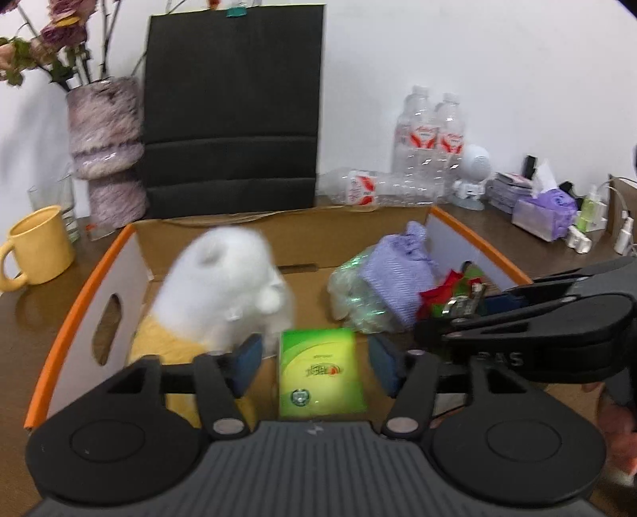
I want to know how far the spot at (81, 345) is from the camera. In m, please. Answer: Somewhere near 0.138 m.
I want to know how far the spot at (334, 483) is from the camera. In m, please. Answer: Somewhere near 0.043 m.
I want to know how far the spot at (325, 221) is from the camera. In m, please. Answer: Somewhere near 0.298 m.
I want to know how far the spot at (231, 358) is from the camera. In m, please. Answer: Somewhere near 0.097 m.
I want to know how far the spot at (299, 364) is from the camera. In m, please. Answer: Somewhere near 0.175 m.
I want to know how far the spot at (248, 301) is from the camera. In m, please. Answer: Somewhere near 0.146 m.
